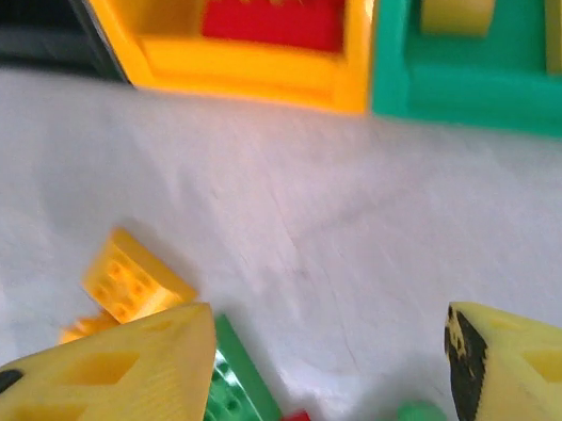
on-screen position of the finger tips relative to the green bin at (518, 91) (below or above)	below
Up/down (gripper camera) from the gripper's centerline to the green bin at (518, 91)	up
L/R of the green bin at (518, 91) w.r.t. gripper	right
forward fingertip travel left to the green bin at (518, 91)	9.4 cm
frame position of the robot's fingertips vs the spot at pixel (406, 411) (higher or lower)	higher
